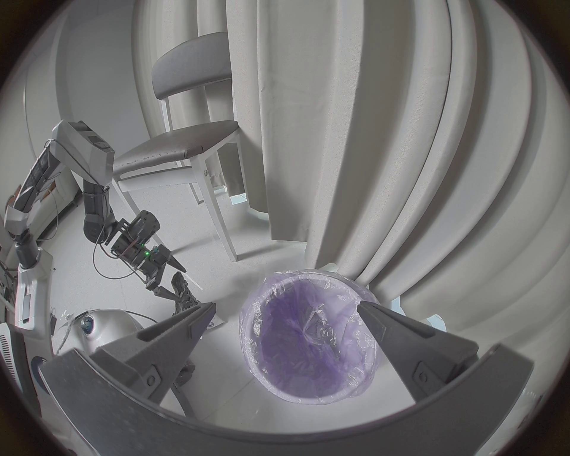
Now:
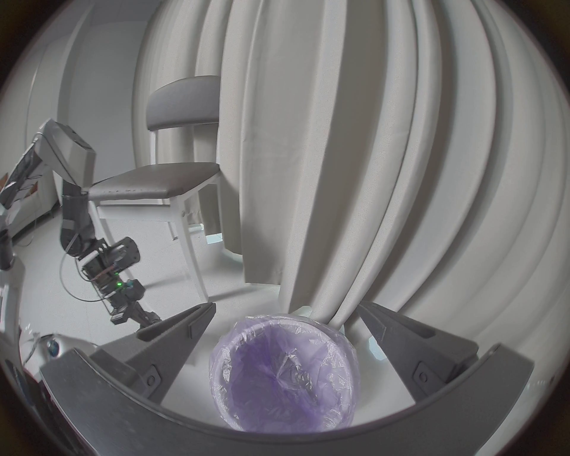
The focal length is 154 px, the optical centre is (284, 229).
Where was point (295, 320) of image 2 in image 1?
[325, 275]
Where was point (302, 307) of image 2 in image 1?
[328, 264]
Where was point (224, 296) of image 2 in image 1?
[252, 254]
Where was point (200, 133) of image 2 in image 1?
[213, 92]
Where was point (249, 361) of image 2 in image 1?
[278, 315]
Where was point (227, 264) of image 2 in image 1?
[254, 223]
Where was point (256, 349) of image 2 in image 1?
[285, 303]
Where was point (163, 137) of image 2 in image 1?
[174, 102]
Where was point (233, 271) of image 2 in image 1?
[260, 229]
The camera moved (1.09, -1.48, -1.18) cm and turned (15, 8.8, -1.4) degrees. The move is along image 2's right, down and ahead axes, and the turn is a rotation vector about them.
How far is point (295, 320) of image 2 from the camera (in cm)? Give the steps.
Match in image 1: (325, 275)
Lens distortion: too large to triangulate
Estimated depth: about 27.9 cm
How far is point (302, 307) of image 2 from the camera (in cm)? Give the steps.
Match in image 1: (328, 264)
Lens distortion: small
Without the rotation = (328, 264) rotated by (-15, -8.8, 1.4) degrees = (305, 309)
Disparity in x = 305 - 302 = 3 px, too small to triangulate
Estimated depth: about 49.8 cm
